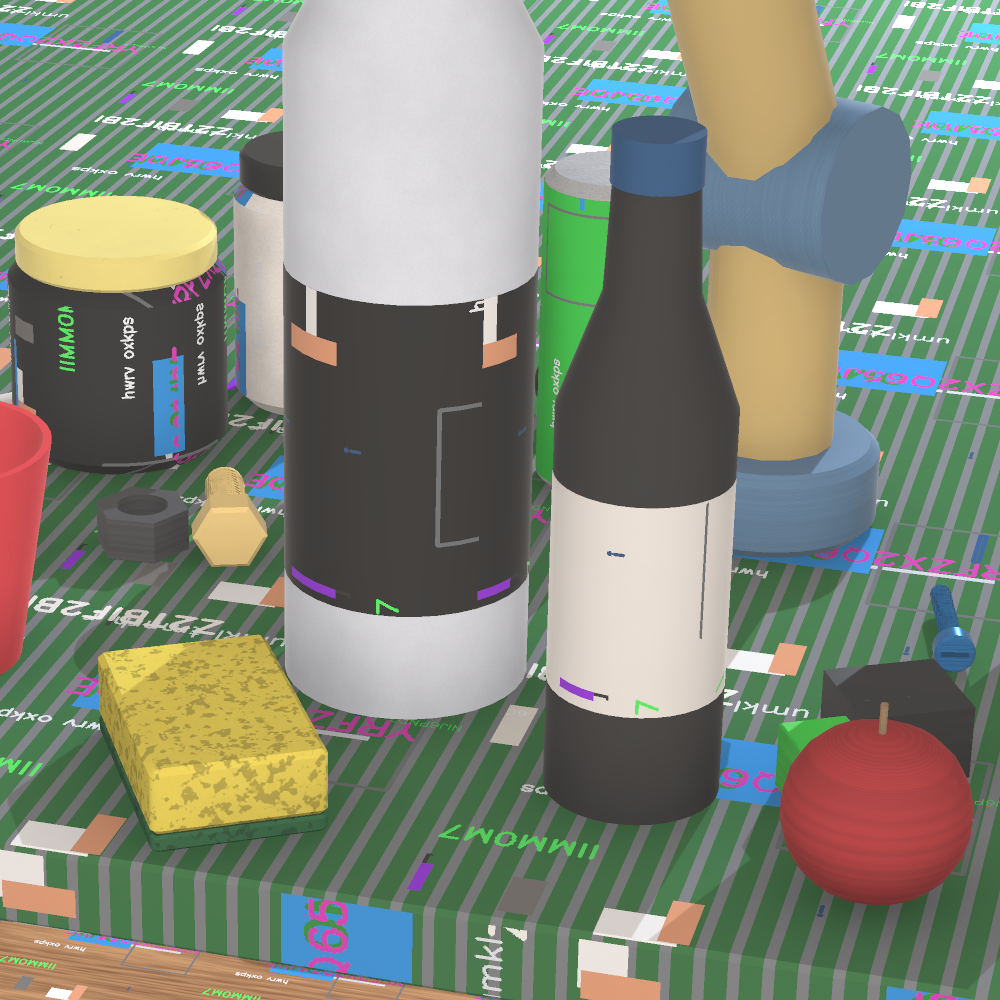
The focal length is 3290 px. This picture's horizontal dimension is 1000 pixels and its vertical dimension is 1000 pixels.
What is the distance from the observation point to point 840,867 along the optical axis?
102.3 cm

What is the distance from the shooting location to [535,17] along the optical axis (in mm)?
2010

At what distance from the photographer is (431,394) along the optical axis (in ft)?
3.63

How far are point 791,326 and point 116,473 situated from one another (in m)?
0.29

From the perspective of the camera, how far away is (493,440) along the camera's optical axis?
1.13 m

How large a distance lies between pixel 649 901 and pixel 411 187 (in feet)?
0.80

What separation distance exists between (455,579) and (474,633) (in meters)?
0.02

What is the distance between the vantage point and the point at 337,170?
1083 millimetres

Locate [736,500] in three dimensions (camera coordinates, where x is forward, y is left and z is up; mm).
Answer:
(1278, -92, 0)

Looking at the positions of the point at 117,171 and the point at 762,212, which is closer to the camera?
the point at 762,212

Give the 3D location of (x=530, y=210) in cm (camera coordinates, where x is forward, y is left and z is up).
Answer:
(110.9, -1.0, 9.8)

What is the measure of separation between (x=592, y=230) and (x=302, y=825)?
0.32 meters

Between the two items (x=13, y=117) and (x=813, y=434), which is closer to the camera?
(x=813, y=434)

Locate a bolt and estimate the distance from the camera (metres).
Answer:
(950, 636), 1.194 metres

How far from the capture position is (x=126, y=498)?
128.7 cm

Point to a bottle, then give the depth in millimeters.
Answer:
(643,507), 1045 millimeters

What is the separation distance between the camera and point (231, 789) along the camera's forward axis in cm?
106.5

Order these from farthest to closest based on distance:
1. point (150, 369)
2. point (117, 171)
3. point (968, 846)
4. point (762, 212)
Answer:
point (117, 171)
point (150, 369)
point (762, 212)
point (968, 846)

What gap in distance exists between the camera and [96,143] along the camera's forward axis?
175.8cm
